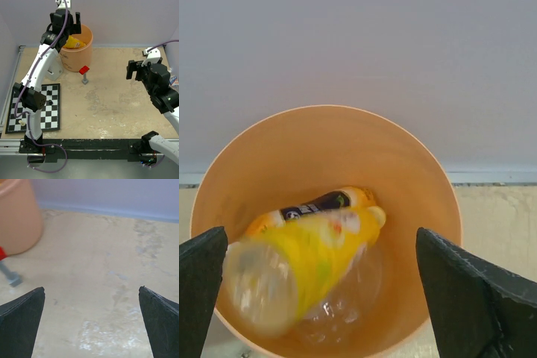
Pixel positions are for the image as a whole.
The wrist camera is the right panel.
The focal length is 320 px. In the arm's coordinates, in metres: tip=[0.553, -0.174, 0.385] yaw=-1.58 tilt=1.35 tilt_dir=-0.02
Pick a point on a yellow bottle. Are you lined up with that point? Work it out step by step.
Yellow bottle: pixel (315, 250)
Where the gripper would land if lowered straight down: (319, 294)
Error right in the image ≈ -0.004 m
Error up in the image ≈ 0.037 m
Image right, in the arm's axes = (cos(yaw), sin(yaw)) = (cos(-1.58), sin(-1.58)) = (-0.009, -1.000)
Image up, in the arm's axes = (-sin(yaw), cos(yaw)) = (1.000, -0.009)
Move = error right × image right + error up × image up = -0.004 × (-0.009, -1.000) + 0.037 × (1.000, -0.009) = (0.037, 0.004) m
Goal = tip + move = (0.553, -0.174) + (0.037, 0.004) = (0.590, -0.170) m
Length of the move = √(0.037² + 0.004²) = 0.037 m
Lined up (within 0.02 m)? 0.037 ≥ 0.02, so no
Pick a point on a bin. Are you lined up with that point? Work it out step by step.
Bin: pixel (327, 112)
Where the gripper would land if lowered straight down: (319, 294)
Error right in the image ≈ 0.003 m
Error up in the image ≈ 0.168 m
Image right, in the arm's axes = (cos(yaw), sin(yaw)) = (cos(-1.58), sin(-1.58)) = (-0.009, -1.000)
Image up, in the arm's axes = (-sin(yaw), cos(yaw)) = (1.000, -0.009)
Move = error right × image right + error up × image up = 0.003 × (-0.009, -1.000) + 0.168 × (1.000, -0.009) = (0.168, -0.005) m
Goal = tip + move = (0.553, -0.174) + (0.168, -0.005) = (0.721, -0.179) m
Length of the move = √(0.168² + (-0.005)²) = 0.168 m
Lined up (within 0.02 m)? 0.168 ≥ 0.02, so no
